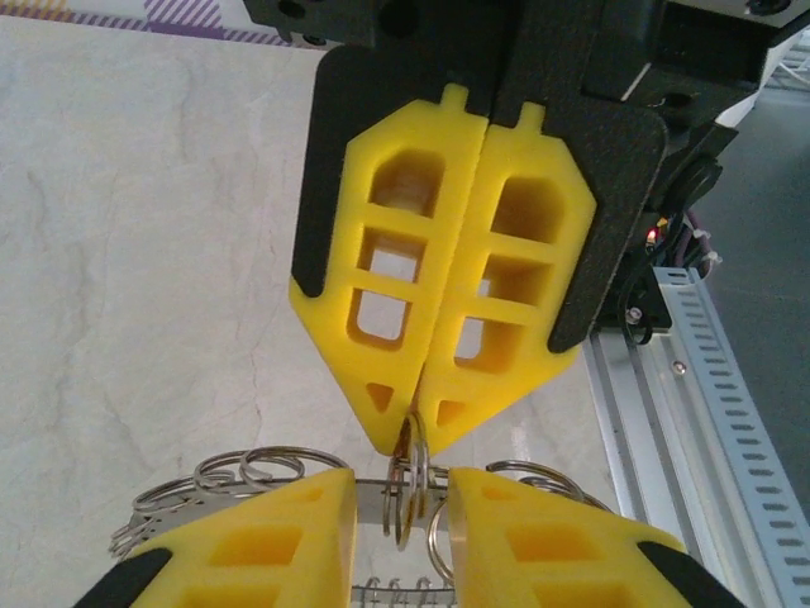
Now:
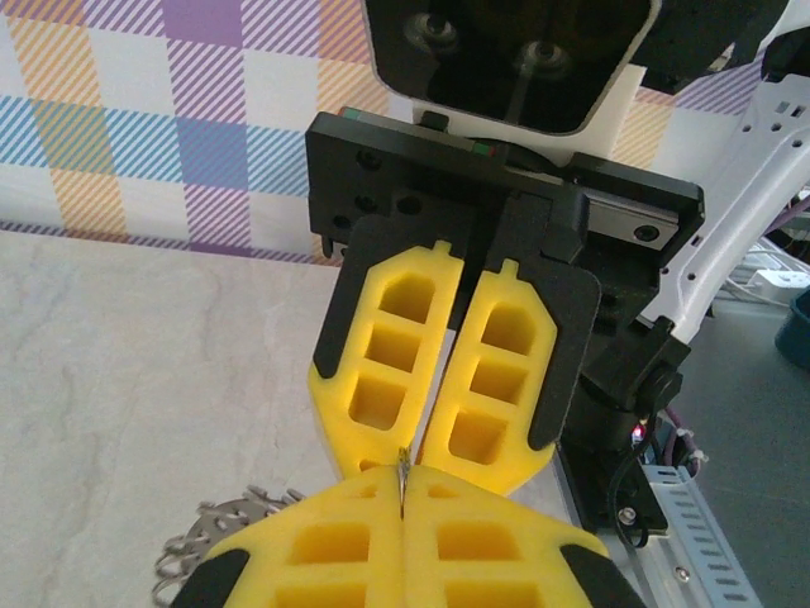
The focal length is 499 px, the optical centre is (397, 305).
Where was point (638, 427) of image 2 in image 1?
[653, 229]
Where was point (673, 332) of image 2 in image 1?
[719, 119]
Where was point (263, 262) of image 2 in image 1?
[240, 46]
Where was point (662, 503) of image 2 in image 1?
[669, 303]
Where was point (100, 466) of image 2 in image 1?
[90, 276]
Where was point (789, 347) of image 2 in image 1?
out of view
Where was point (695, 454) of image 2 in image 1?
[709, 255]
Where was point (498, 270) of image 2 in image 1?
moved
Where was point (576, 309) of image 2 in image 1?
moved
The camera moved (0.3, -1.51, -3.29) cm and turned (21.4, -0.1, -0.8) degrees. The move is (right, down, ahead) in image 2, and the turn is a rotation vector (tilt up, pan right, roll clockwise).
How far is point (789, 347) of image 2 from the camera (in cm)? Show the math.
In image 1: out of view, so can't triangulate
Depth: about 61.5 cm
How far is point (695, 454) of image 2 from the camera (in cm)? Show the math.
In image 1: (709, 255)
Lens distortion: small
Corrected for the turn = (709, 255) rotated by (-21.4, 0.1, 0.8) degrees = (721, 450)
Shift in x = 721 - 695 = 26 px
Pixels from centre = 721 - 397 = 324 px
Depth = (focal length * move right - pixels from centre * move ahead) / shift = (499 * 0.3 - 324 * (-3.29)) / 26 = (149.7 - (-1065.96)) / 26 = 1215.66 / 26 = 46.8 cm
